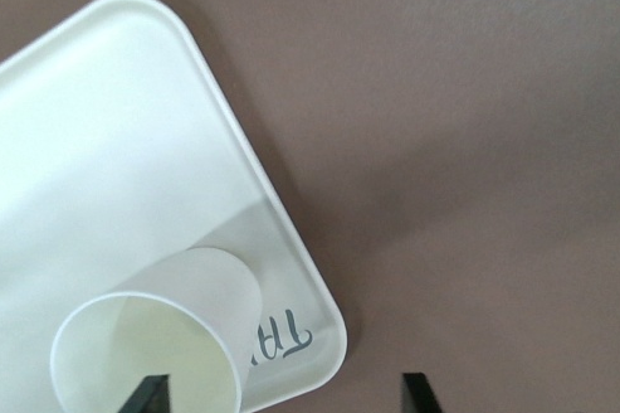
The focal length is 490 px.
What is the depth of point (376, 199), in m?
0.24
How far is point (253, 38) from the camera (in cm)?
23.3
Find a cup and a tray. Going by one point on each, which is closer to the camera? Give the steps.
Cup: at (101, 349), depth: about 21.7 cm
Tray: at (94, 159), depth: about 25.4 cm
Comparison: 21.7 < 25.4
Closer: cup
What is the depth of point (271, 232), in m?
0.25
